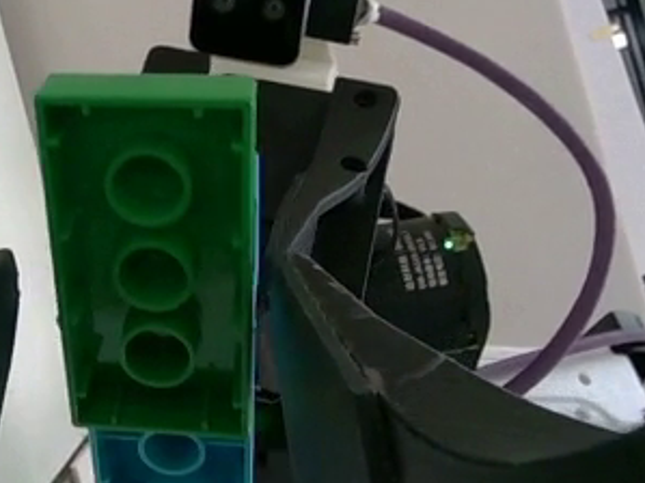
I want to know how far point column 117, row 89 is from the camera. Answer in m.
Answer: ~0.118 m.
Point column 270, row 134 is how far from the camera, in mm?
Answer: ~270 mm.
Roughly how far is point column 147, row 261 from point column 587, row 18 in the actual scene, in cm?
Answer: ~216.7 cm.
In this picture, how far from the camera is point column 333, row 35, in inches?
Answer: ~12.0 in.
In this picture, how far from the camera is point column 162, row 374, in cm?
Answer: ~14.2 cm.
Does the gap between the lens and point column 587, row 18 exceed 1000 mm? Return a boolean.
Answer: True
